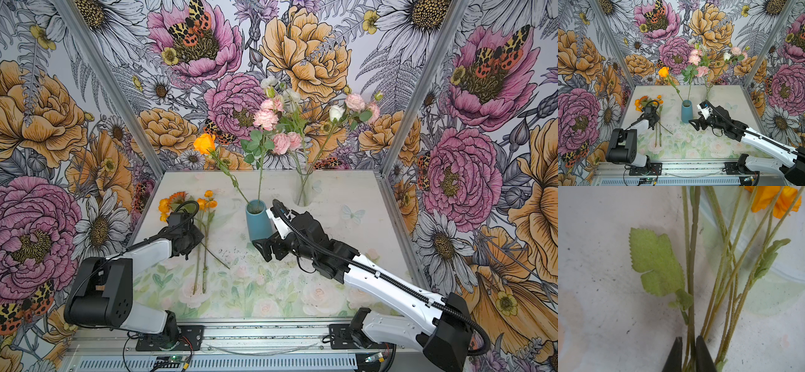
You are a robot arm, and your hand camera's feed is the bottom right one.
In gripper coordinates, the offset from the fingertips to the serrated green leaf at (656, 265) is 2.6 centimeters left, 4.6 centimeters up and 3.4 centimeters forward.
